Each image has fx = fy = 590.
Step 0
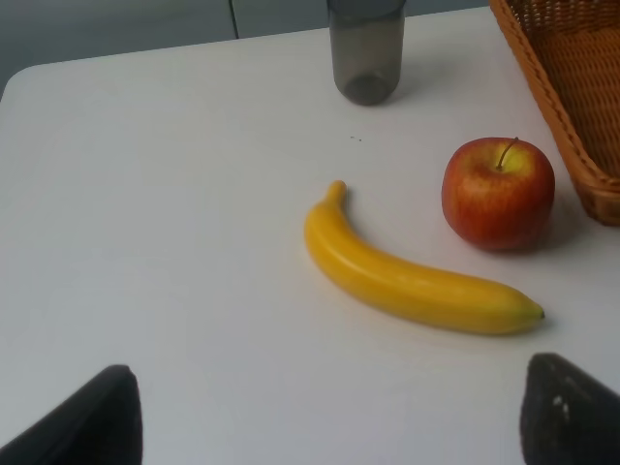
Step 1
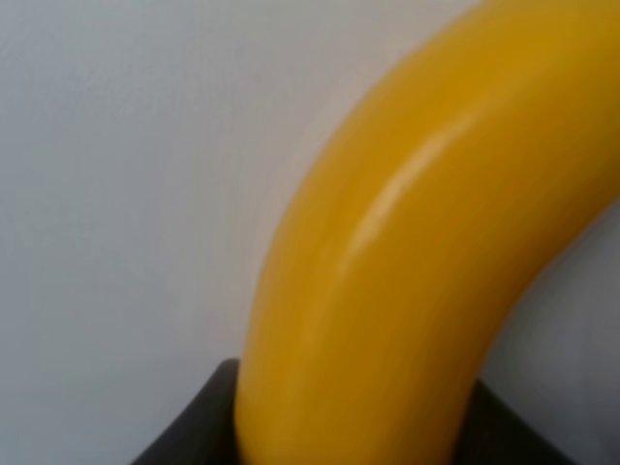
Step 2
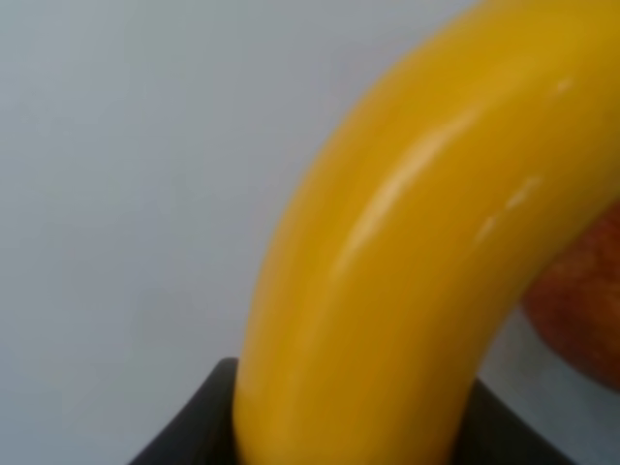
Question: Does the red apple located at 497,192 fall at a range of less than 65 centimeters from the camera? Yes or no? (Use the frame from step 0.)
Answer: yes

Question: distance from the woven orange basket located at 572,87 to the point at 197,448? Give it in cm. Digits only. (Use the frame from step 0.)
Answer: 44.1

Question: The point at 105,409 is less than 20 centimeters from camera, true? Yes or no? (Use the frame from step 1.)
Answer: yes

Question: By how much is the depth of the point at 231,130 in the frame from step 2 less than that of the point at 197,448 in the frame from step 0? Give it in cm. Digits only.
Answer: 18.3

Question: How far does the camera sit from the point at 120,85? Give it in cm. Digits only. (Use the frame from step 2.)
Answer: 18.6

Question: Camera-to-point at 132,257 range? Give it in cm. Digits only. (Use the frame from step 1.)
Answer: 10.9

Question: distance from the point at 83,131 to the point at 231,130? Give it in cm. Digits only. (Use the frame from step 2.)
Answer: 4.6

